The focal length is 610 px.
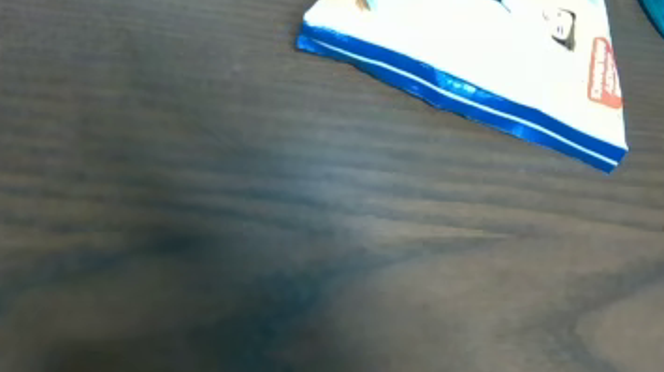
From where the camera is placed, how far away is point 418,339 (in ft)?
0.653

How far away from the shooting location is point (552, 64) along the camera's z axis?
230 millimetres

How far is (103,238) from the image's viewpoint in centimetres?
19.0

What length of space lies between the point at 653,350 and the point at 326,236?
13.0cm

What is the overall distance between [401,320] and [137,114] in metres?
0.113

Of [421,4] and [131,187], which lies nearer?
[131,187]

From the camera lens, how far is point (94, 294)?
183 mm

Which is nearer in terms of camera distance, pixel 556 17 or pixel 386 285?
pixel 386 285

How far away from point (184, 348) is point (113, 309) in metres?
0.024

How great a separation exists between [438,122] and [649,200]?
0.318ft

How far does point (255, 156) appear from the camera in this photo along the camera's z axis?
8.42 inches

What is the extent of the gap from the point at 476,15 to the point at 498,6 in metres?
0.010

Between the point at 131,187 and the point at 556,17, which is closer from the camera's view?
the point at 131,187

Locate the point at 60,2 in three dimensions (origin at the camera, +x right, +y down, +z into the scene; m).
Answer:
(-0.095, -0.064, 0.221)

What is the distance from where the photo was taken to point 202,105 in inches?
8.56

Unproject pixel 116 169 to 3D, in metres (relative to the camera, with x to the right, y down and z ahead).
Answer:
(-0.069, -0.005, 0.201)

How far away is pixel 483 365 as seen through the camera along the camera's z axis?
0.657 feet

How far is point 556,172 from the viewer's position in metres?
0.241

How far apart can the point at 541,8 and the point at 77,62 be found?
170 mm

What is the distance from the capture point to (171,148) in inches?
8.18

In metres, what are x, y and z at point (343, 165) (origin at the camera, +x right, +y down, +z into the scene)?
(0.004, -0.007, 0.220)
